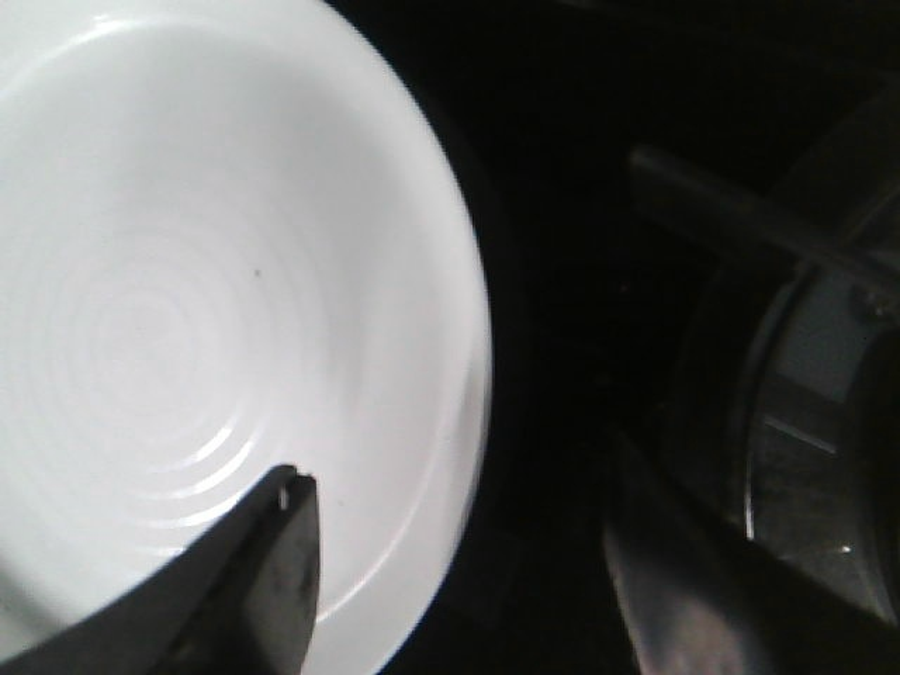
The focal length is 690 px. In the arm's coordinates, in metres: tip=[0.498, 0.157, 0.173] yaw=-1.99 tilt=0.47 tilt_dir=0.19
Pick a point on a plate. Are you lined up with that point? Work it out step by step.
Plate: at (242, 280)
Where the gripper would land: (508, 469)
Offset right in the picture ≈ -0.062 m
Offset up in the picture ≈ 0.043 m
Picture right, in the arm's axes = (cos(yaw), sin(yaw)) = (cos(-1.99), sin(-1.99)) = (-0.407, -0.913)
Picture up, in the arm's axes = (-sin(yaw), cos(yaw)) = (0.913, -0.407)
Move = offset right · picture right + offset up · picture up = -0.062 · (-0.407, -0.913) + 0.043 · (0.913, -0.407) = (0.064, 0.039) m
Goal = tip + move = (0.498, 0.157) + (0.064, 0.039) = (0.562, 0.196) m
Distance to move = √(0.064² + 0.039²) = 0.075 m
Lined up (within 0.02 m)? 0.075 ≥ 0.02, so no
